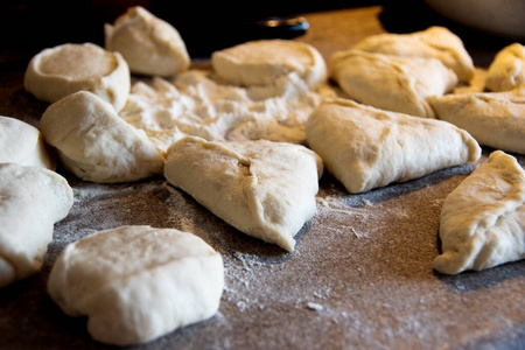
The bread dough at 137,282 is at a depth of 40.2 cm.
Of the two, the dough with floury surface at 384,145 and the spot at pixel 489,299, the farther is the dough with floury surface at 384,145.
Looking through the camera, the spot at pixel 448,137 is about 54.2 cm away.
